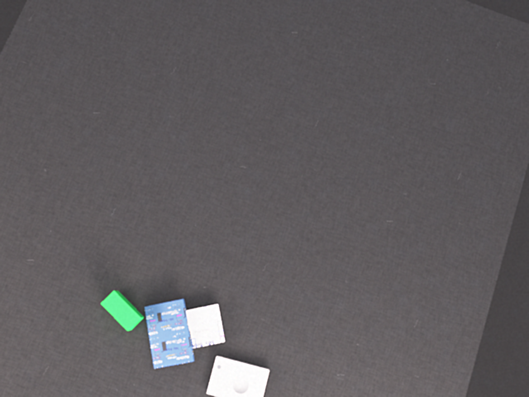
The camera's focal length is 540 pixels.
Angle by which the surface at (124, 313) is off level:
0 degrees
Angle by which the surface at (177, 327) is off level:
16 degrees
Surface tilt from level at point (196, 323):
0 degrees
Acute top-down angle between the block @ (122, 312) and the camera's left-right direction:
44 degrees
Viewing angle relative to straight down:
11 degrees
